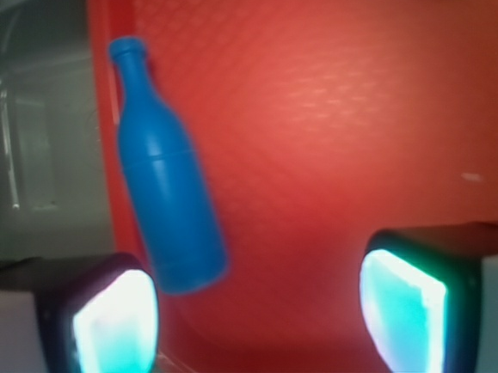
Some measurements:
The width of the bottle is 3 cm.
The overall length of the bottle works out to 11 cm.
